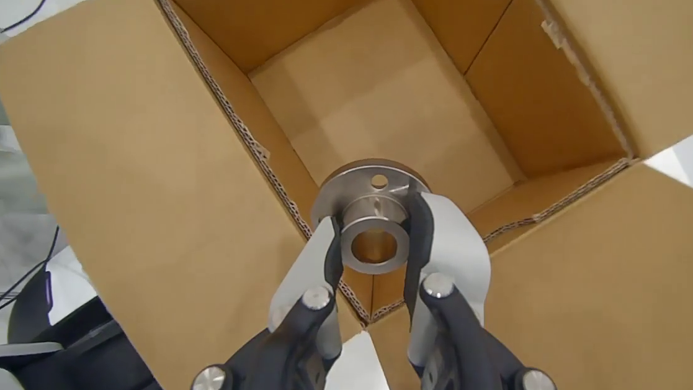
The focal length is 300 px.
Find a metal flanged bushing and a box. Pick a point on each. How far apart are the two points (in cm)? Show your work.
Metal flanged bushing: at (367, 193), depth: about 13.0 cm
Box: at (516, 54), depth: about 25.1 cm
Offset in the image plane: about 18.3 cm
Depth offset = 25.1 - 13.0 = 12.1 cm
Distance = sqrt(offset in the image plane^2 + depth offset^2) = sqrt(18.3^2 + 12.1^2) = 21.9 cm
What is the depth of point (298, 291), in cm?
9.3
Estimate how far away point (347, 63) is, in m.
0.354
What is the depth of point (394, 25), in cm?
35.1
